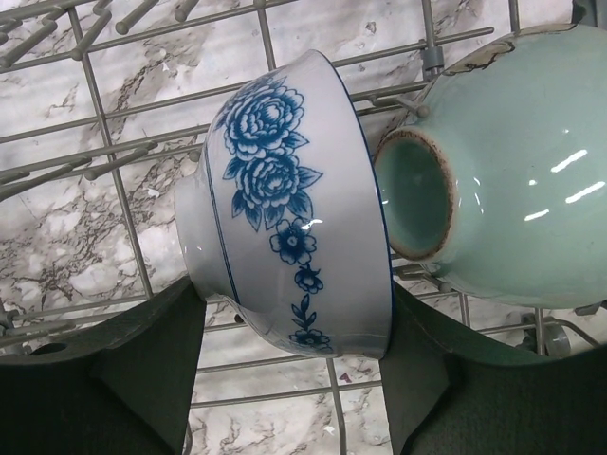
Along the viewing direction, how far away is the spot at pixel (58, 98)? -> 10.3 inches.
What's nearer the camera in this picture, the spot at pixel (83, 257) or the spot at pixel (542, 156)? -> The spot at pixel (542, 156).
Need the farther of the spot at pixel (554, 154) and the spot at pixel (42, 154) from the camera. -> The spot at pixel (42, 154).
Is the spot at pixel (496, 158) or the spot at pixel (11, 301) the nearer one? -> The spot at pixel (496, 158).
